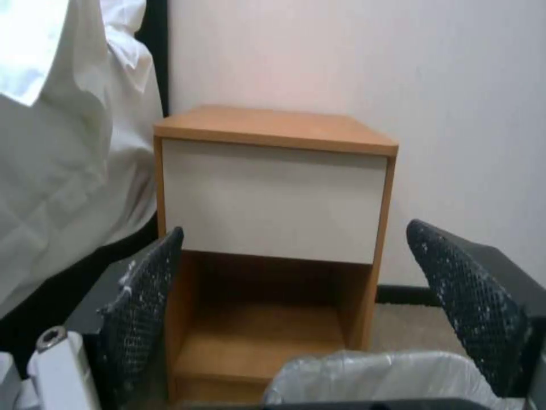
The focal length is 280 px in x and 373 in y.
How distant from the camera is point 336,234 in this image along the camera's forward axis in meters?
0.484

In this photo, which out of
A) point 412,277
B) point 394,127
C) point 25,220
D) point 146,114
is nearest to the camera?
point 25,220

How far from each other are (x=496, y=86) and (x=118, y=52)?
0.914 meters

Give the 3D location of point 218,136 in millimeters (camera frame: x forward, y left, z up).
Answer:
(427, 88, 85)

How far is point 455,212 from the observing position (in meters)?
0.839

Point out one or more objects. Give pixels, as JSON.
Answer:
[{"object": "table", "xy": [273, 128]}]

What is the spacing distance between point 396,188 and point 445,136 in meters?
0.171

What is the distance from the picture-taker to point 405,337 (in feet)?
2.560

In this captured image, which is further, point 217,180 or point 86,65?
point 217,180

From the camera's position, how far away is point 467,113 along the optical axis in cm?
75.8

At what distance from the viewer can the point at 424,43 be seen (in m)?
0.707

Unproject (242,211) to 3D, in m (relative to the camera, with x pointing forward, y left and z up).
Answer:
(0.473, 0.055, -0.003)

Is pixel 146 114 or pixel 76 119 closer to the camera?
pixel 76 119

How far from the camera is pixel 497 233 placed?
862mm

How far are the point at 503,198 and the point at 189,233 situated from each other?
915 millimetres

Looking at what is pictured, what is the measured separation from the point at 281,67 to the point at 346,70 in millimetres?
173

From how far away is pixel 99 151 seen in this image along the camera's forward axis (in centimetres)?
29.4

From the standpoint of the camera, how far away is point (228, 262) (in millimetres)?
816
